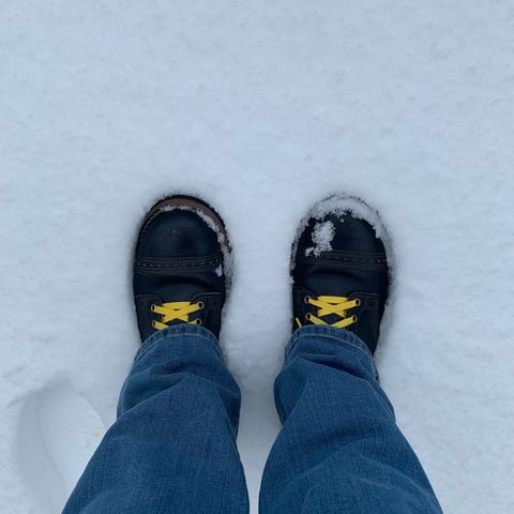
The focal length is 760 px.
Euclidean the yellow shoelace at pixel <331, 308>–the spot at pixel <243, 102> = 9.9 in
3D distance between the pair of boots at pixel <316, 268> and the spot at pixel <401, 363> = 5.8 in
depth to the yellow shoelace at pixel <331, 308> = 33.9 in
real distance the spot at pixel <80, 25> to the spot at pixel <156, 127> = 5.4 in
